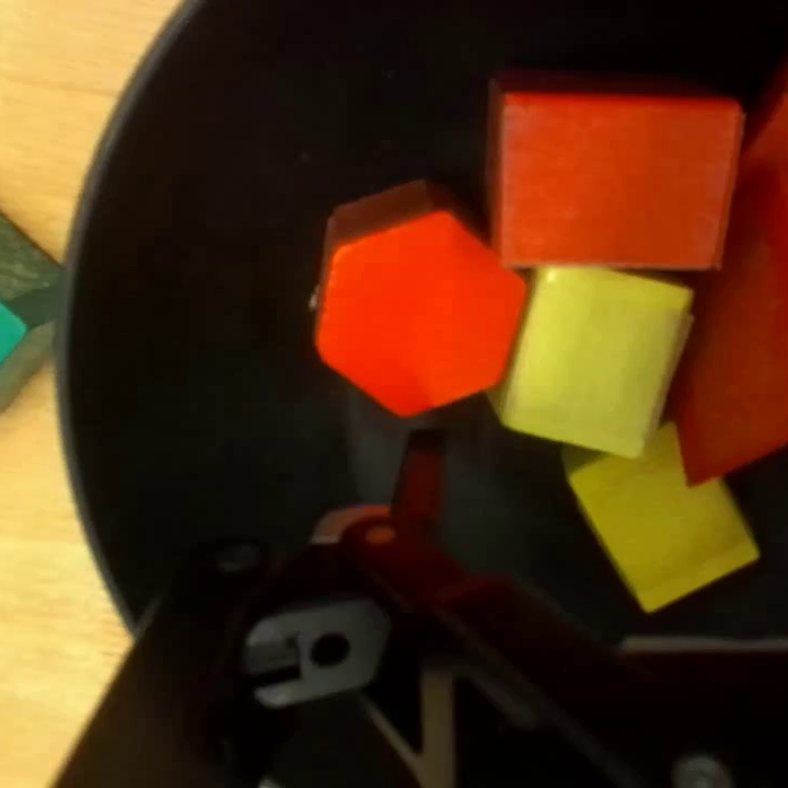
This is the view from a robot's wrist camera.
If the image were flipped left-to-right, on which side of the pale yellow block at pixel (x=595, y=361) would the orange-red hexagonal block at pixel (x=419, y=312) be, left or right?
Right
From the viewpoint of someone looking out from the camera, is the pale yellow block at pixel (x=595, y=361) on their right or left?
Right
